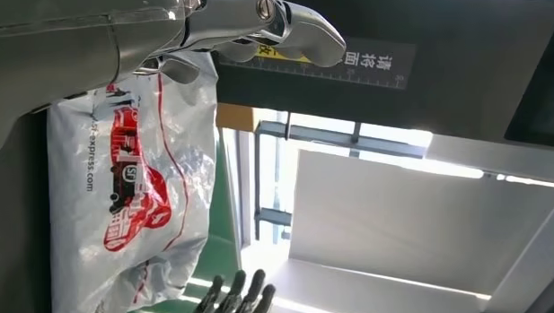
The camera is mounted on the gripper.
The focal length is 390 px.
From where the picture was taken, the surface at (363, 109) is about 15.7 inches away.
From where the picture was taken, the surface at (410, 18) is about 13.6 inches away.
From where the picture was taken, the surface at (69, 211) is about 11.4 inches away.
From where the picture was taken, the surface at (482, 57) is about 13.7 inches away.
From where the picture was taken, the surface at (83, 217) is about 11.6 inches away.
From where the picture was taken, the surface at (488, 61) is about 13.7 inches away.
